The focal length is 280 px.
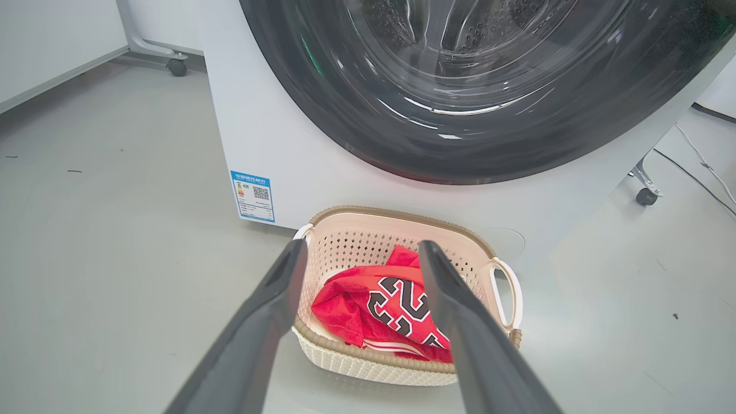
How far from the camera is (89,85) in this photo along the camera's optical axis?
86.0 centimetres

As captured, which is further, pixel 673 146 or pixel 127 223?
pixel 673 146

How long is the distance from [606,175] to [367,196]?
1.109 ft

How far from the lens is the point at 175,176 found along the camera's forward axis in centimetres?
63.7

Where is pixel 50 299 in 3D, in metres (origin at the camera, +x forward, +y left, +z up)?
(0.407, 0.483, -0.146)

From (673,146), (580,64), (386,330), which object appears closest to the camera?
(580,64)

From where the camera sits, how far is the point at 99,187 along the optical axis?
58.1 centimetres

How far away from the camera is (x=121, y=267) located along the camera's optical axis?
465 millimetres

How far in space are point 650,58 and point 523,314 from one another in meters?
0.430

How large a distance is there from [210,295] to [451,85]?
0.472 metres

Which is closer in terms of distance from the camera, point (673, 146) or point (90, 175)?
point (90, 175)

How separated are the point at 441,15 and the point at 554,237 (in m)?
0.382

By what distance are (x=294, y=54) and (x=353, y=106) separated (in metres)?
0.085

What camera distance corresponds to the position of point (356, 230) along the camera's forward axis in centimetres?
46.7

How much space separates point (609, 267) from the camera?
2.139ft

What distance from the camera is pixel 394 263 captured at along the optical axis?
1.484 ft

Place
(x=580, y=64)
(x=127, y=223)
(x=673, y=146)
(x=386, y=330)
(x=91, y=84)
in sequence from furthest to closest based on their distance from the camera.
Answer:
(x=673, y=146), (x=91, y=84), (x=127, y=223), (x=386, y=330), (x=580, y=64)

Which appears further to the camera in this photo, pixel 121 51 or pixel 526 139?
pixel 121 51

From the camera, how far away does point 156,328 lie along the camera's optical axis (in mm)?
406

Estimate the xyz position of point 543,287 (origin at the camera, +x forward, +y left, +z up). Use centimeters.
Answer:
(57.3, -35.2, -17.1)

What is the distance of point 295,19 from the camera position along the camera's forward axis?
0.292 metres

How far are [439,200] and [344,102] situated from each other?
8.46 inches

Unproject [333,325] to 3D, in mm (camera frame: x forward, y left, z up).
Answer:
(411, 49, -177)
